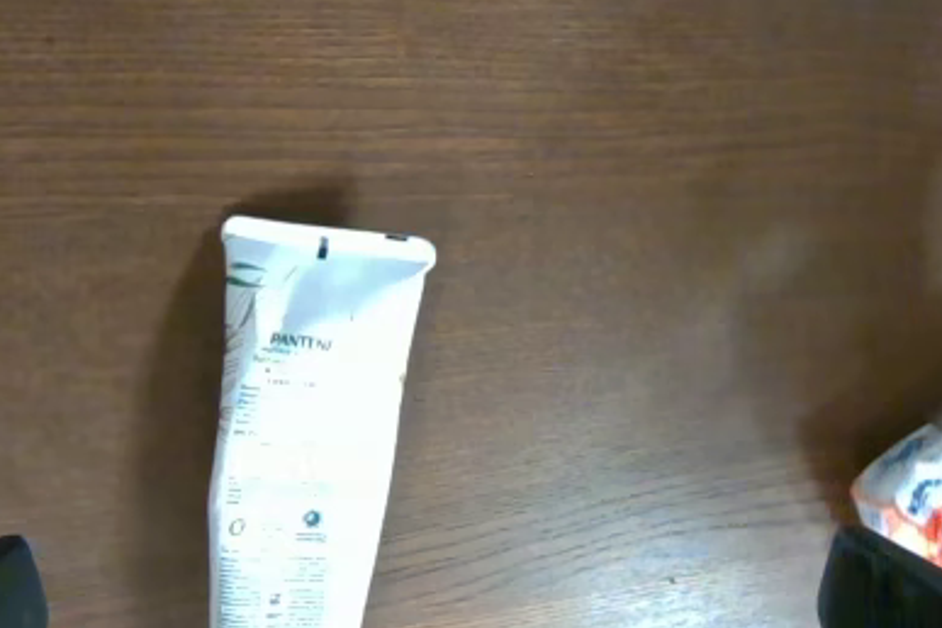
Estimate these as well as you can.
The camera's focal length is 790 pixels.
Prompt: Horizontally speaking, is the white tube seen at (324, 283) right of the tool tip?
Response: No

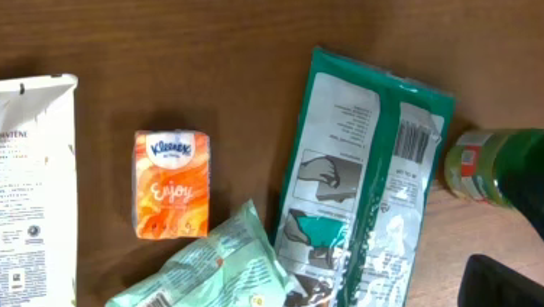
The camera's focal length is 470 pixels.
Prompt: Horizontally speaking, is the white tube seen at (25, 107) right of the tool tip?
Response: No

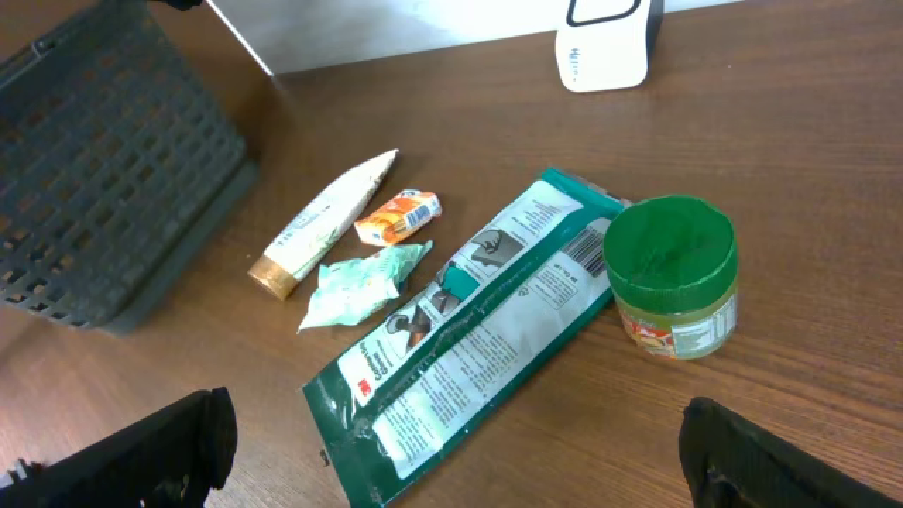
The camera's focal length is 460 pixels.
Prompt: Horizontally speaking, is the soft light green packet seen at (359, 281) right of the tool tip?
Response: No

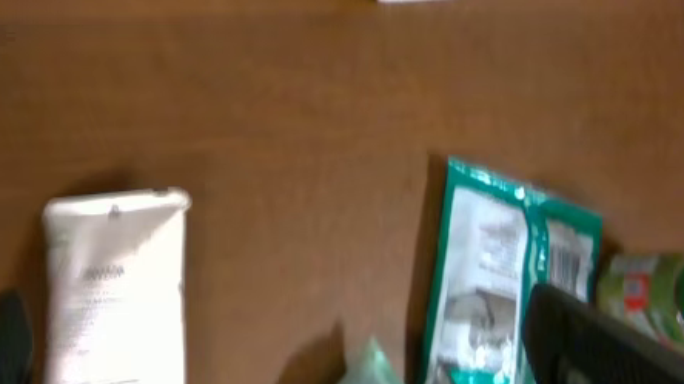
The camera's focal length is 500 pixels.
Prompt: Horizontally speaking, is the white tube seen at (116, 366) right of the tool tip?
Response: No

